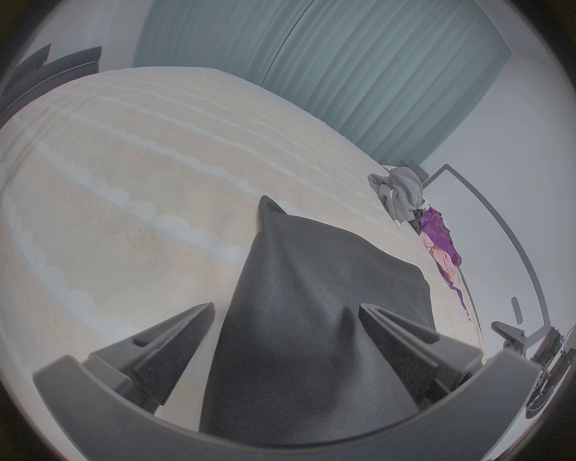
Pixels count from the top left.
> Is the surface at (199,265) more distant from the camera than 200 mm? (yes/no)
no
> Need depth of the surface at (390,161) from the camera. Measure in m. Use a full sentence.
In camera coordinates, the surface at (390,161) has a depth of 1.353 m.
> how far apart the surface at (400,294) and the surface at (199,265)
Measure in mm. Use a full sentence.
The direct distance between the surface at (400,294) and the surface at (199,265) works out to 219 mm.
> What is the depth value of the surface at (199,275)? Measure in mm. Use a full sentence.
Measured from the camera, the surface at (199,275) is 90 mm away.
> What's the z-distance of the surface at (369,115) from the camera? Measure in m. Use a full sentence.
In this image, the depth of the surface at (369,115) is roughly 1.087 m.
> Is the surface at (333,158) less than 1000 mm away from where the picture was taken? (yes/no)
yes
